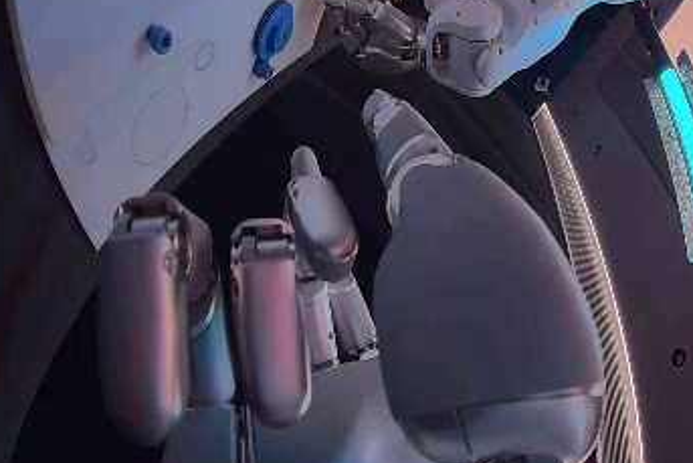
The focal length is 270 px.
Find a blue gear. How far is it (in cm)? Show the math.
Position in the image: (271, 33)
Endpoints: (253, 72), (287, 3)
Apparent span = √((287 − 253)² + (72 − 3)²) = 77 px
Real span ≈ 7.4 cm
Depth = focal length × real span ÷ apparent span = 270 × 7.4 ÷ 77 = 25.9 cm
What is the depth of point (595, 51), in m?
2.118
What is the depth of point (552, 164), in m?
1.936
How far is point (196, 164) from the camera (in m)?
0.282
